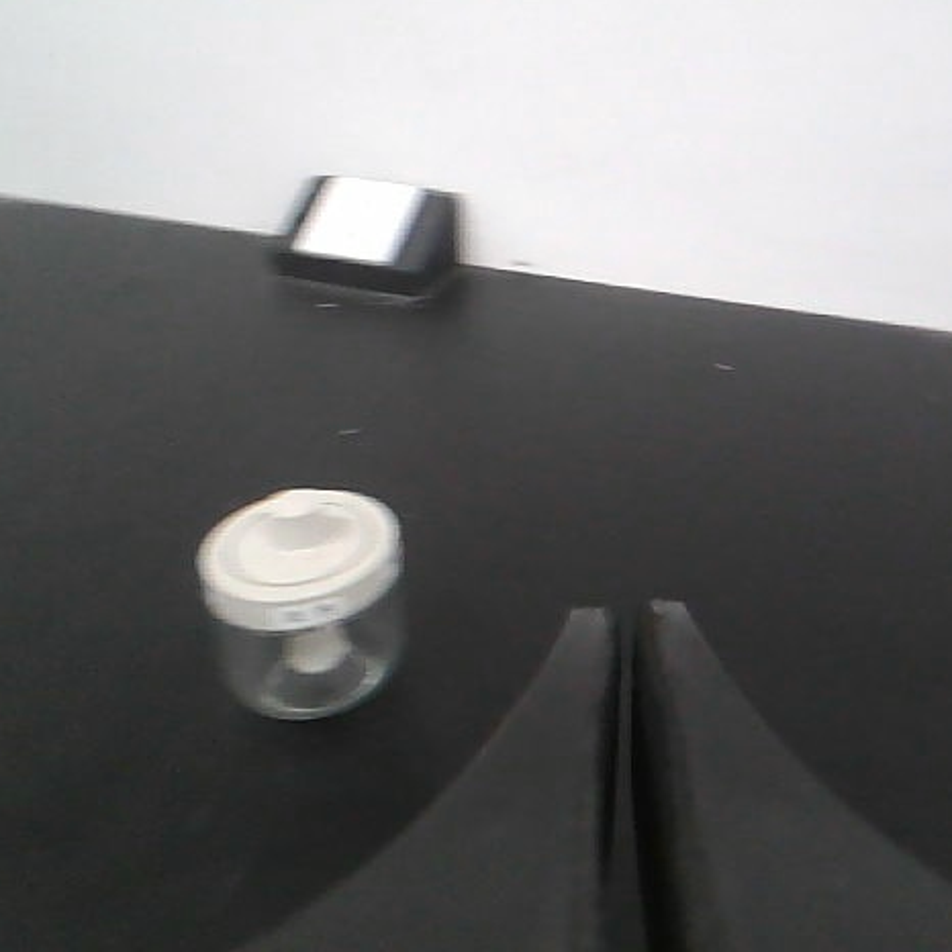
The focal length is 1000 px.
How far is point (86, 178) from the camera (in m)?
1.036
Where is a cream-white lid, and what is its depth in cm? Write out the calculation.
Pixel: (301, 558)
Opposite edges: (285, 490), (314, 626)
Span in the image = √((314 − 285)² + (626 − 490)²) = 139 px
True span ≈ 6.2 cm
Distance from the camera = focal length × true span ÷ span in the image = 1000 × 6.2 ÷ 139 = 44.6 cm
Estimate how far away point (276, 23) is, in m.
0.890
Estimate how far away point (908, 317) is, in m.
0.852
